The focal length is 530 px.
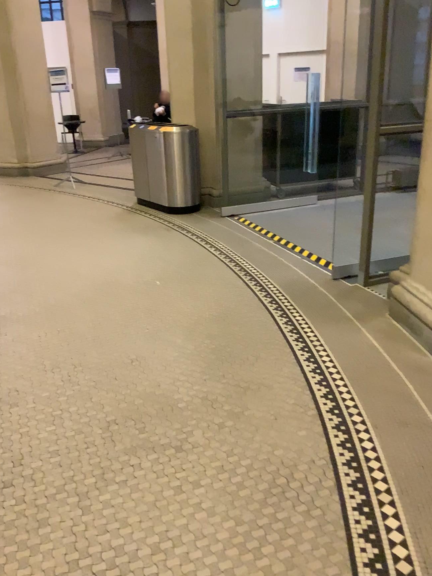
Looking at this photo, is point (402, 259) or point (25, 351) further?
point (402, 259)

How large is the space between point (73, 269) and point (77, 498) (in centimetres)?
276

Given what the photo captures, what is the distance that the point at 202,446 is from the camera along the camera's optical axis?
2.35 m

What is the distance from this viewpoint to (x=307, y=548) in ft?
5.98

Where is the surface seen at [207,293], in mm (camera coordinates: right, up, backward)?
(-63, -47, -3981)

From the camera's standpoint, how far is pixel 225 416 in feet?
8.39

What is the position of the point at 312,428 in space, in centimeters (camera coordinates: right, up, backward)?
(44, -64, -243)

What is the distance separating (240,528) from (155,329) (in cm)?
172

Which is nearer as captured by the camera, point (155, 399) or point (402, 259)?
point (155, 399)

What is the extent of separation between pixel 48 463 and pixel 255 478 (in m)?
0.88

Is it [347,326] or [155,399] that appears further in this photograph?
[347,326]

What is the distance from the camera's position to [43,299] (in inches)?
156

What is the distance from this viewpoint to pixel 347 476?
2132 millimetres

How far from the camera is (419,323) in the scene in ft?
10.4

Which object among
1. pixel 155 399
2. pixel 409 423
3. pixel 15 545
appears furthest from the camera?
pixel 155 399

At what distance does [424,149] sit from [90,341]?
2.31 meters

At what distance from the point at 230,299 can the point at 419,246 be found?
52.9 inches

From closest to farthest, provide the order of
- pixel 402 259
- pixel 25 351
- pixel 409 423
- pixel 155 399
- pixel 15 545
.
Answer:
pixel 15 545
pixel 409 423
pixel 155 399
pixel 25 351
pixel 402 259

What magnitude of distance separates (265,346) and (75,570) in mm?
1719

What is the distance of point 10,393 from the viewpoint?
2776 mm

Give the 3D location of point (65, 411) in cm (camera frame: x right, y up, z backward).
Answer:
(-74, -61, -262)

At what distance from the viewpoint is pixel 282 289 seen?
402 centimetres

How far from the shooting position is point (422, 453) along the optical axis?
2252mm
